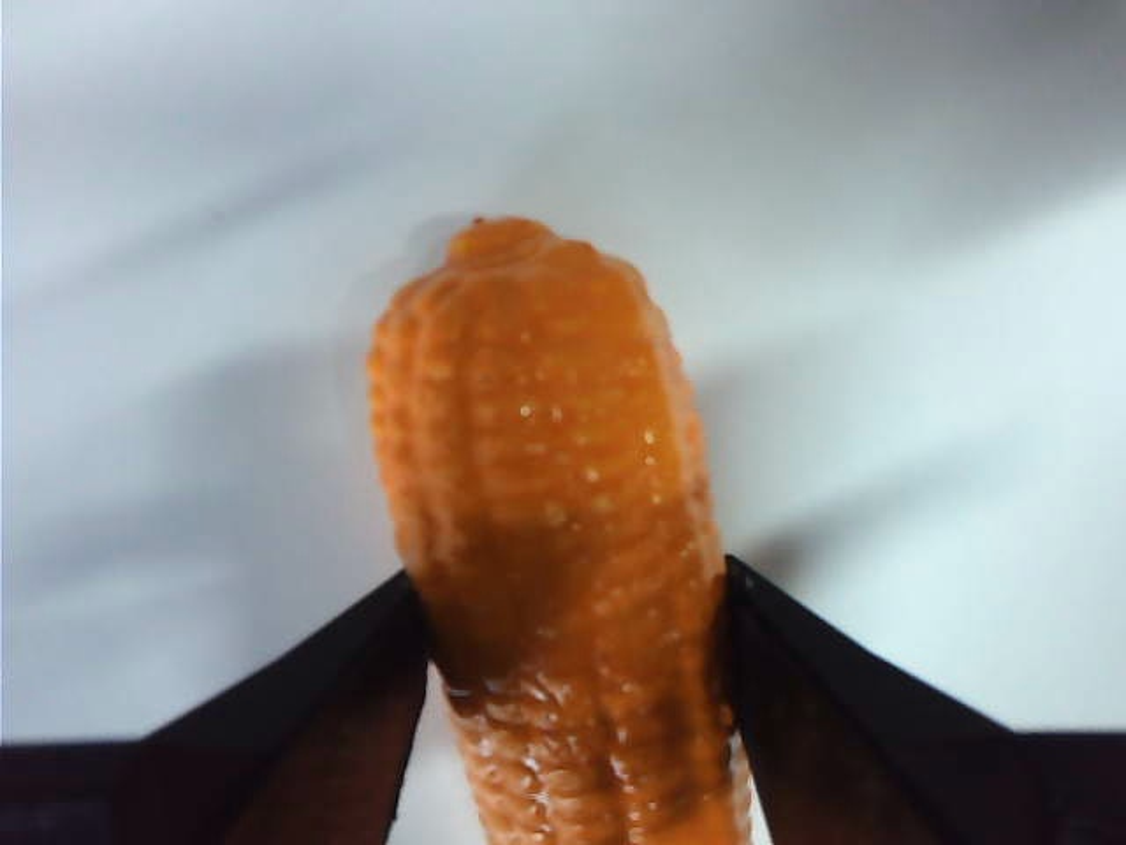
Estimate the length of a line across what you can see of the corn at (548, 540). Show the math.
Physical span ≈ 4.4 cm
Opposite edges: (405, 564), (709, 515)
Apparent span = √((709 − 405)² + (564 − 515)²) = 308 px
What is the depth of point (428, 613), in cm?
11.3
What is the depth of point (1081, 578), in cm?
16.8
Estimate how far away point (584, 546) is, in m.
0.104
